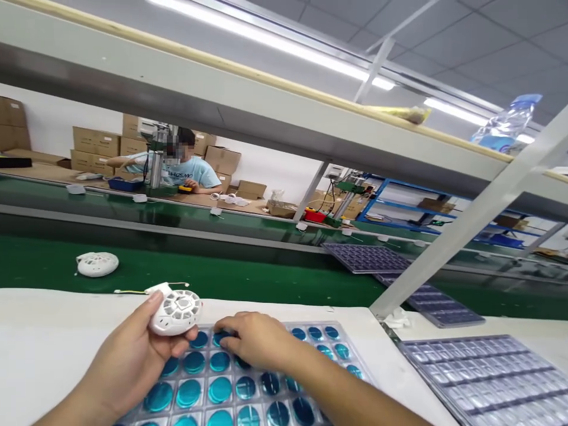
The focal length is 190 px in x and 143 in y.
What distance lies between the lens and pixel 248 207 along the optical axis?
44.64 inches

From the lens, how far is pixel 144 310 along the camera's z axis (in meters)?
0.19

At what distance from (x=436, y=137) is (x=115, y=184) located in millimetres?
1220

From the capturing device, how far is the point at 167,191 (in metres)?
0.93

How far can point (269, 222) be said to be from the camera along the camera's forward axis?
1.14m

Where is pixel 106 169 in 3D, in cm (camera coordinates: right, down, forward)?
(-238.1, -76.8, 221.6)

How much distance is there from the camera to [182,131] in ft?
2.88

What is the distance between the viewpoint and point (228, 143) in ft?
8.90

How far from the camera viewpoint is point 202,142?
81.50 inches

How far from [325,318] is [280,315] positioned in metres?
0.11

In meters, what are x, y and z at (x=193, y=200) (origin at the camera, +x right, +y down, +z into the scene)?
(-0.501, -0.089, 0.973)

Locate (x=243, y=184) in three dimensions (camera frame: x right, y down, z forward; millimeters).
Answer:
(-643, -601, 2885)

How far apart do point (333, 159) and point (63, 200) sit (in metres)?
1.24

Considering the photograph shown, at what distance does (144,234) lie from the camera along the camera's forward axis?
965 mm

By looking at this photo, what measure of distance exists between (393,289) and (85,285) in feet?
2.24

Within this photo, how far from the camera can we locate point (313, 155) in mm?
887
